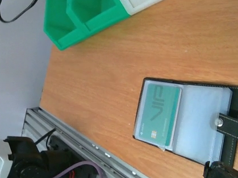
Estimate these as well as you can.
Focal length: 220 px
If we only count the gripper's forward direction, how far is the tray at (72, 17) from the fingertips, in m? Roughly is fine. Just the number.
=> 0.41
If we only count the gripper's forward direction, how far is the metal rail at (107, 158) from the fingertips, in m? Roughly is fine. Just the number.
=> 0.26
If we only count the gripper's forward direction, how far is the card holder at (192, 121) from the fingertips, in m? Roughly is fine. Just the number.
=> 0.17
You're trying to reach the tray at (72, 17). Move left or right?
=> left
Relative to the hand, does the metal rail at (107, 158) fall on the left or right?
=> right
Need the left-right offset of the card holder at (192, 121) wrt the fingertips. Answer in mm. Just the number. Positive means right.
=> 118
